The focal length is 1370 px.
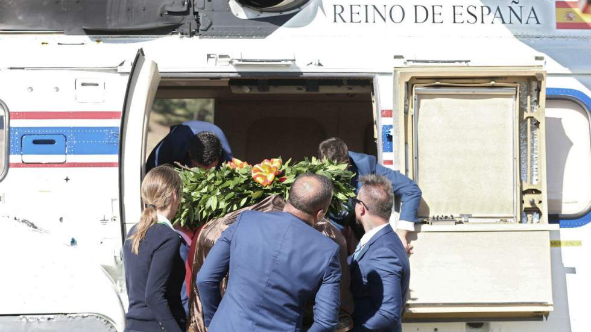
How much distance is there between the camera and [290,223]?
21.0 feet

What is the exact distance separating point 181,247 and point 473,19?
3.86 meters

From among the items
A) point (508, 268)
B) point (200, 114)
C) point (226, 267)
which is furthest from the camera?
point (200, 114)

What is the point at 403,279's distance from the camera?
720cm

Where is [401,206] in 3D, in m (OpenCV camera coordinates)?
(0.74, 0.28, 9.56)

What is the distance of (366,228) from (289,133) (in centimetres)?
836

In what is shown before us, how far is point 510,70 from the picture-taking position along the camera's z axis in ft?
32.3

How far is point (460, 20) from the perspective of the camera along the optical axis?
1037cm

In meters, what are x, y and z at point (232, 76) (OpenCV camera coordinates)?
(-0.46, -0.65, 10.00)

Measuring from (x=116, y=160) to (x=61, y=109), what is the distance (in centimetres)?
54

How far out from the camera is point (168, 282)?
6875 millimetres

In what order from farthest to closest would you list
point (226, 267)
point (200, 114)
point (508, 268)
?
1. point (200, 114)
2. point (508, 268)
3. point (226, 267)

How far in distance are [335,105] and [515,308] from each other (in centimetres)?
643

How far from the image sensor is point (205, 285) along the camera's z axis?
21.6ft

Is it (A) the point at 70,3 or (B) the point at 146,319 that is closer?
(B) the point at 146,319

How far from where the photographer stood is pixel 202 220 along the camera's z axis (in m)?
8.67

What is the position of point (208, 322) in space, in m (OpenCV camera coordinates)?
(-0.44, 0.79, 6.95)

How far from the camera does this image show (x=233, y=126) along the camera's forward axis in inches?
623

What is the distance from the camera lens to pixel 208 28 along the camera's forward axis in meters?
10.2

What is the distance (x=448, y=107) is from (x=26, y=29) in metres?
3.16

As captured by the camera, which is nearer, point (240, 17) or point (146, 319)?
point (146, 319)

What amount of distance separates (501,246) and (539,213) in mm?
577
